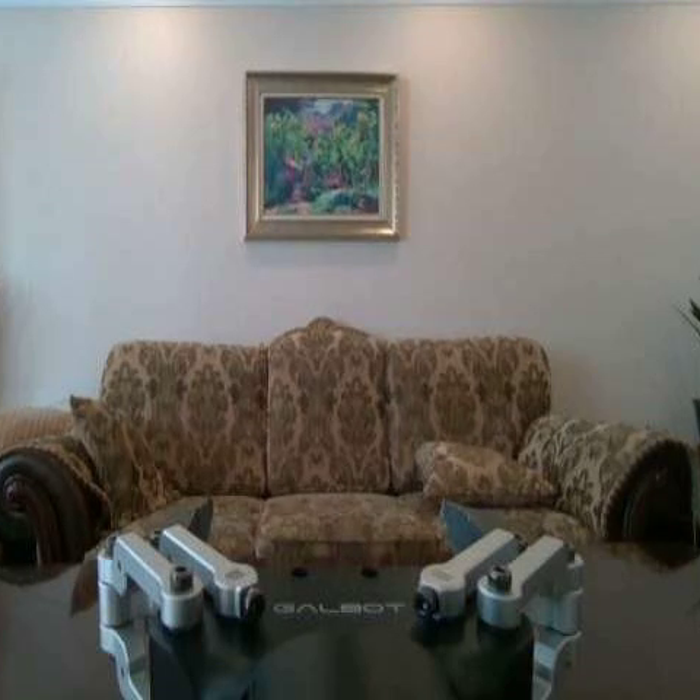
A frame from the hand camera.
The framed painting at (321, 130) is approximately 77.3 cm in width.
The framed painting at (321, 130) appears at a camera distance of 246.6 cm.
